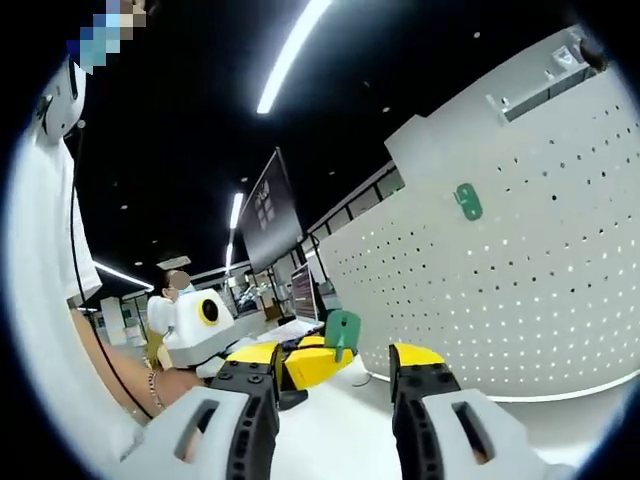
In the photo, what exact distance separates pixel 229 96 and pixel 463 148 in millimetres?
2731

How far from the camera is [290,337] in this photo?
0.746m

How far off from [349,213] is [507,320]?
4.607 metres

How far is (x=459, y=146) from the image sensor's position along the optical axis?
216.0cm

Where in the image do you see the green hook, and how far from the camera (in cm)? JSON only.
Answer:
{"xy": [467, 201], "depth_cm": 21.3}

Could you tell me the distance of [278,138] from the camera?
2353mm

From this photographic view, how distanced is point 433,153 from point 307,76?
1.799 meters

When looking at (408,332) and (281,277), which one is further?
(281,277)

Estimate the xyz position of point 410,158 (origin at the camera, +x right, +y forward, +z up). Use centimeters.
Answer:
(108.6, 262.8, 121.4)

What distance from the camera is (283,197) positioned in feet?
2.332

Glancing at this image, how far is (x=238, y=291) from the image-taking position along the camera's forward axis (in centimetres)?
465.9

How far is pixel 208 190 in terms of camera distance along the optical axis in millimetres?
2687

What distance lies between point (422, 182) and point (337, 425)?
0.455 meters

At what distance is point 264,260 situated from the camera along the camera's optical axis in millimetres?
932

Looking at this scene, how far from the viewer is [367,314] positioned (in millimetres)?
430

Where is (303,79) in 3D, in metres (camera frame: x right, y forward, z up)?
(-0.287, 1.617, 1.658)

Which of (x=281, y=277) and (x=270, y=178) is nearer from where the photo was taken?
(x=270, y=178)

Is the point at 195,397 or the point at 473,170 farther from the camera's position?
the point at 473,170
